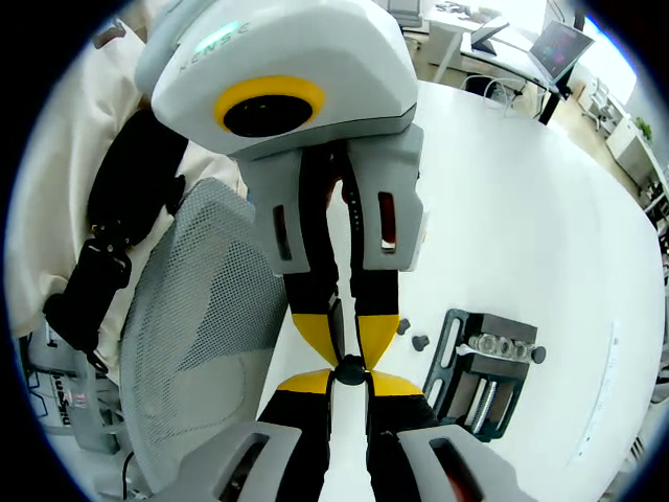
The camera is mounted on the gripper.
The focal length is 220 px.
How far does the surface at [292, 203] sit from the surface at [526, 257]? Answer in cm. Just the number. 31.0
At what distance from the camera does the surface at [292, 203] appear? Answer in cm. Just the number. 9.3
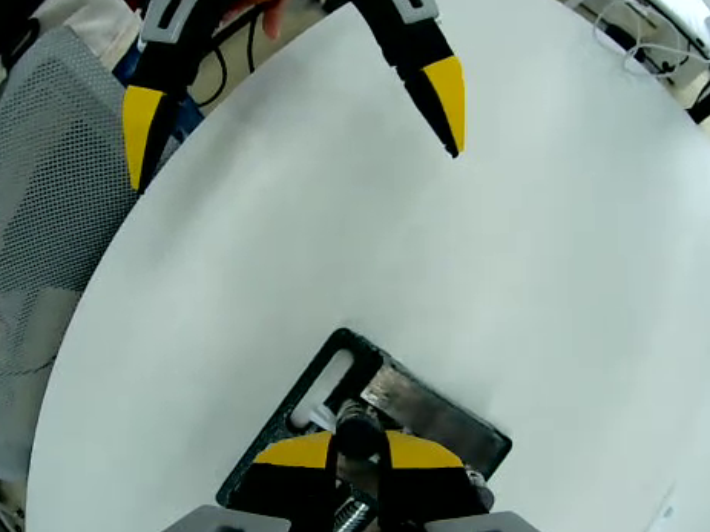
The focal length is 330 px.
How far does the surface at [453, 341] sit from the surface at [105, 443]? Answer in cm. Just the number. 27.5
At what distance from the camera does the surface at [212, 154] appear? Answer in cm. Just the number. 21.7
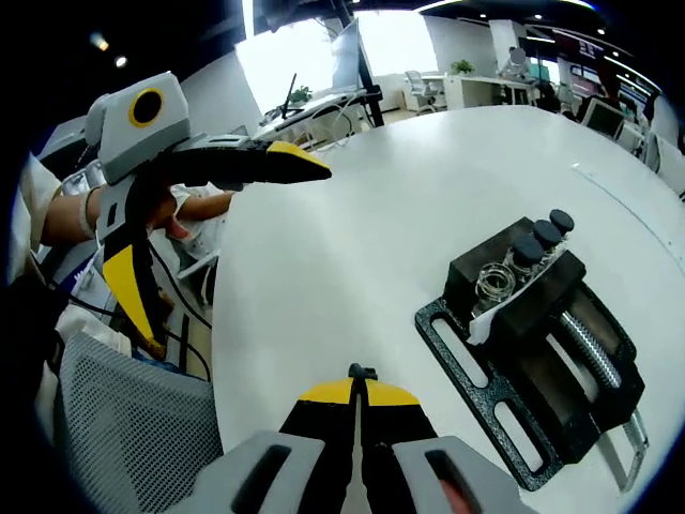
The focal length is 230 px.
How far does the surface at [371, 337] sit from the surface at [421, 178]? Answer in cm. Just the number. 22.6
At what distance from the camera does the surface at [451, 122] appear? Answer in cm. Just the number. 43.6
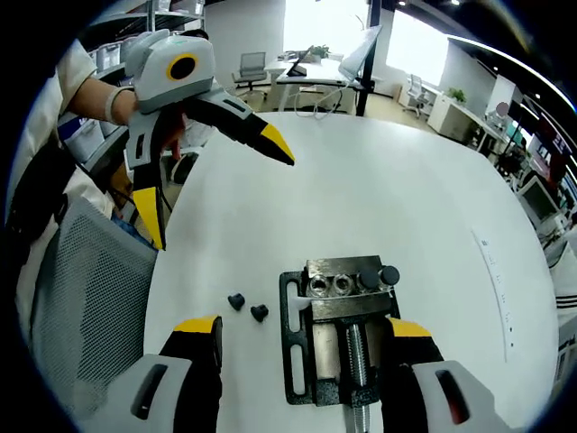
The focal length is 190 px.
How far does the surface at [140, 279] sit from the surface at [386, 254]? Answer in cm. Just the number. 35.6
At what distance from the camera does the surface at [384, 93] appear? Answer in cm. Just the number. 311.6
